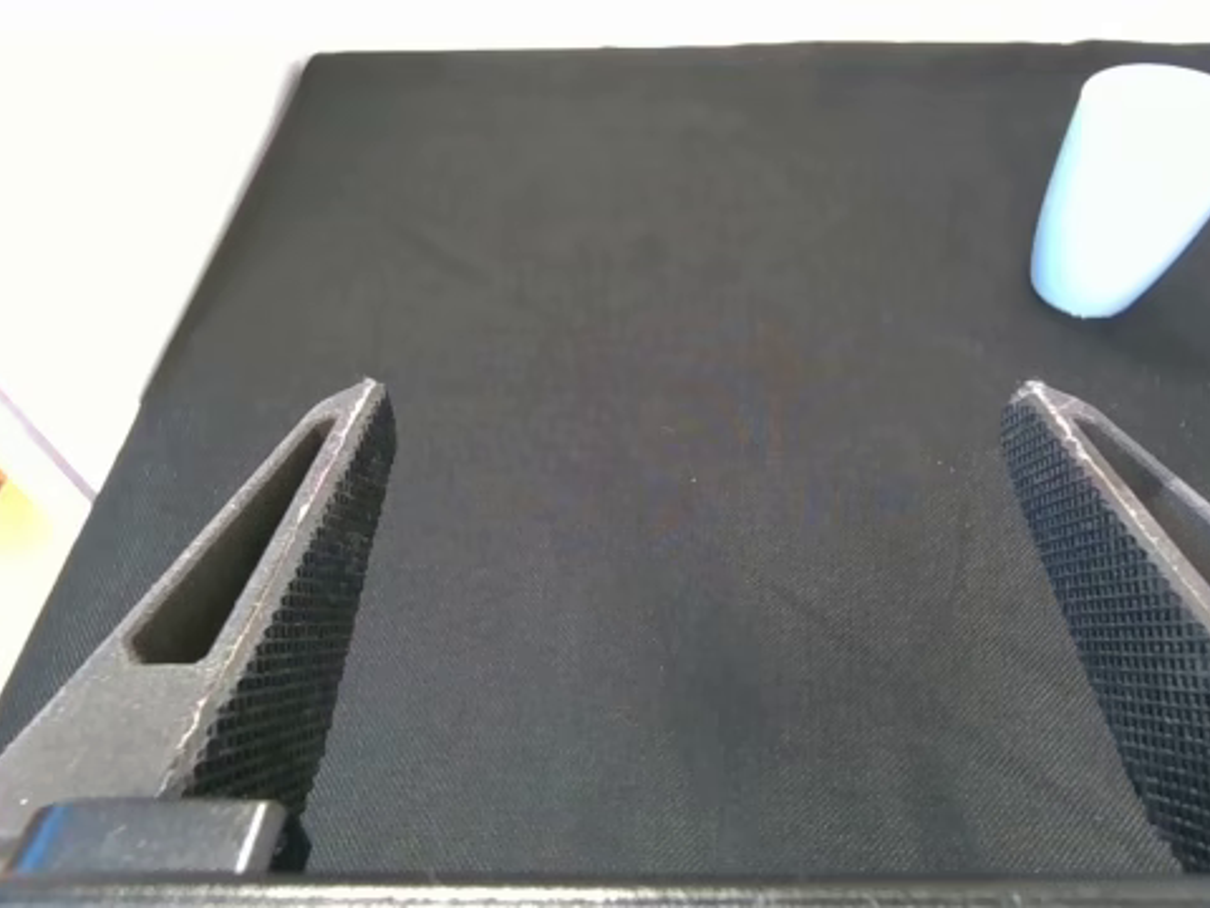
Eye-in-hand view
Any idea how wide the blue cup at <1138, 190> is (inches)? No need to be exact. About 3 in across.
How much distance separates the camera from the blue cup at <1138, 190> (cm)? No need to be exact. Depth: 35 cm.
